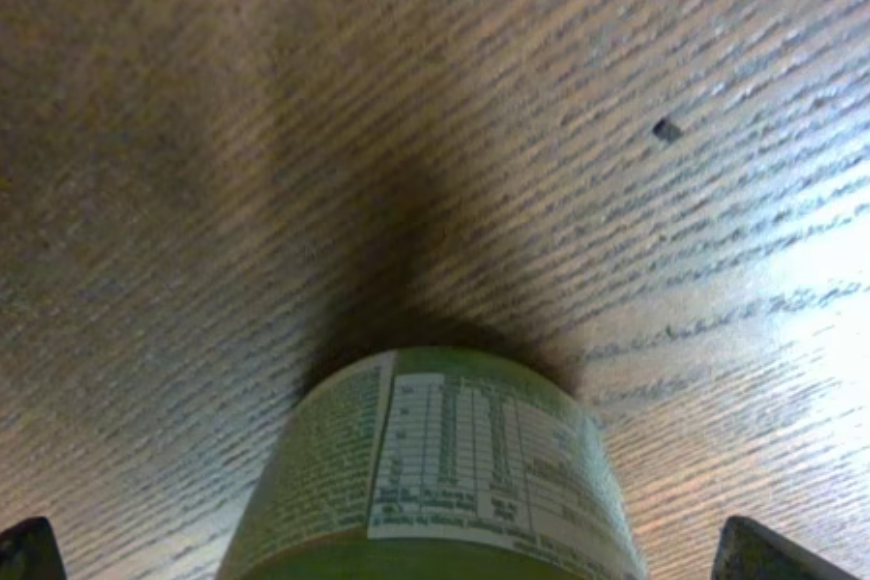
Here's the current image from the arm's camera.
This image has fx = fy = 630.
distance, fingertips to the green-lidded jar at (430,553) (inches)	1.0
